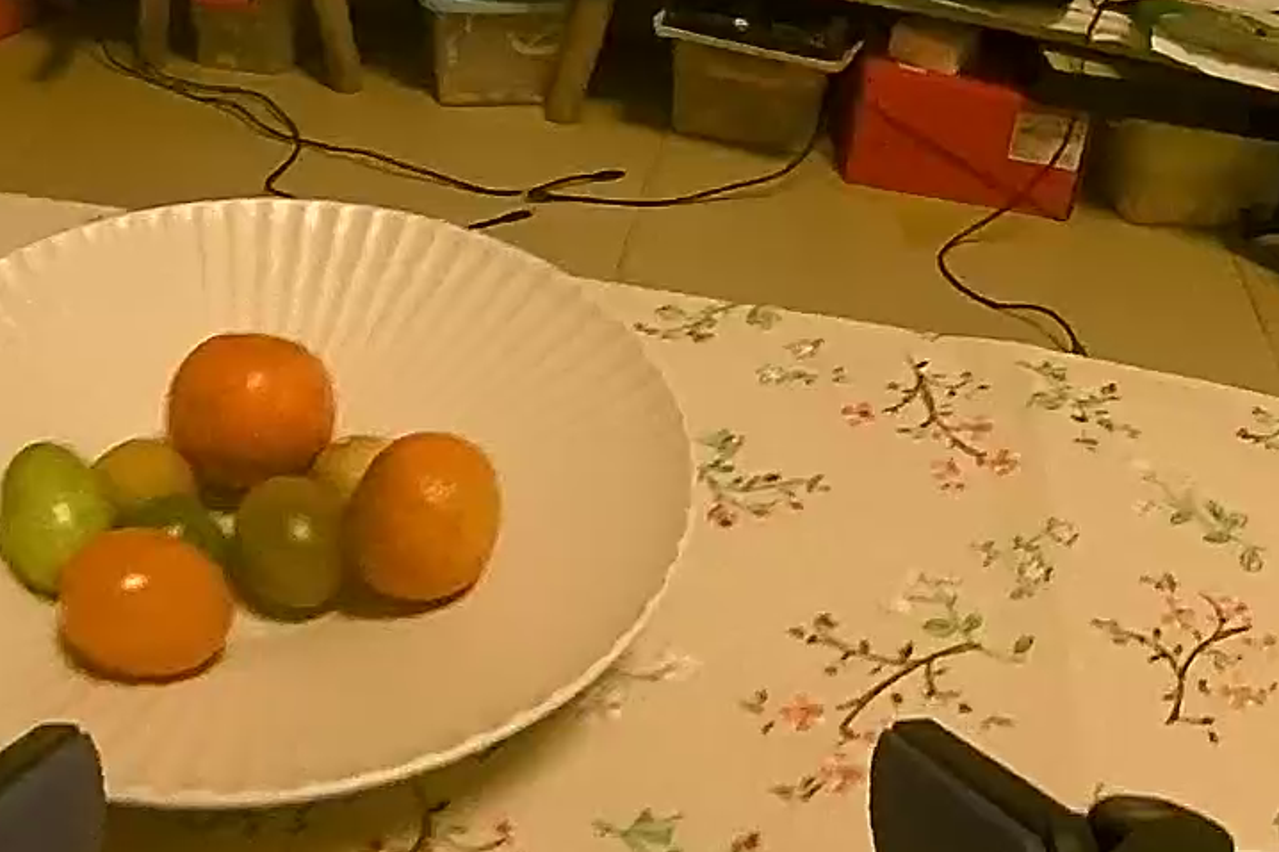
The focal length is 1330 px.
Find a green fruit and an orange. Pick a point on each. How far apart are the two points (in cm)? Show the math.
Green fruit: pixel (56, 503), depth ≈ 28.7 cm
Orange: pixel (423, 512), depth ≈ 28.3 cm
Gap in the image plane ≈ 8.3 cm
Depth gap = 28.7 - 28.3 = 0.4 cm
Total distance = √(gap in the image plane² + depth gap²) = √(8.3² + 0.4²) = 8.3 cm
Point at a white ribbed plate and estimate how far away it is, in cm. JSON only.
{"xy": [431, 327], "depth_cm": 36.3}
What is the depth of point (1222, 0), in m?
1.001
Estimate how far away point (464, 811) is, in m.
0.271
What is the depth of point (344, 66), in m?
1.301
